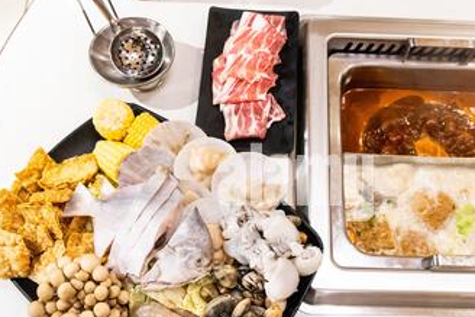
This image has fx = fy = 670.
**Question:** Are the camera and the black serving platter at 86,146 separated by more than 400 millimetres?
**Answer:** yes

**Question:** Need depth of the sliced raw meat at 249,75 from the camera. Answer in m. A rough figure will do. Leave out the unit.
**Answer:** 0.77

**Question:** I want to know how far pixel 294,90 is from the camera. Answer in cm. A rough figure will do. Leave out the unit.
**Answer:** 78

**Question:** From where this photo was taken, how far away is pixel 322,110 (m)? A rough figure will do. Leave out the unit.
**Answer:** 0.79

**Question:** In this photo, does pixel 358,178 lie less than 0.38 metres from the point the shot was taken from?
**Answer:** no

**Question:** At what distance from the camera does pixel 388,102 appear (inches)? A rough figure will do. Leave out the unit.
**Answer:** 35

